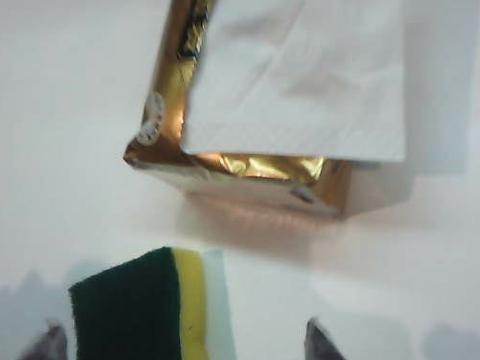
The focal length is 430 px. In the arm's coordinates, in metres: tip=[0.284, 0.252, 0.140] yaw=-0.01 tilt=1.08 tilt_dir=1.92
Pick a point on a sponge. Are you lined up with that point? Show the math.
Sponge: pixel (139, 311)
Going straight down, the gripper lands at: (356, 345)
Gap right in the picture ≈ -0.095 m
Gap up in the picture ≈ 0.013 m
Picture right, in the arm's axes = (cos(yaw), sin(yaw)) = (cos(-0.01), sin(-0.01)) = (1.000, -0.010)
Picture up, in the arm's axes = (-sin(yaw), cos(yaw)) = (0.010, 1.000)
Move = gap right · picture right + gap up · picture up = -0.095 · (1.000, -0.010) + 0.013 · (0.010, 1.000) = (-0.095, 0.014) m
Target = tip + move = (0.284, 0.252) + (-0.095, 0.014) = (0.189, 0.266) m
Distance to move = √((-0.095)² + 0.014²) = 0.096 m
Lined up (within 0.02 m)? 0.096 ≥ 0.02, so no
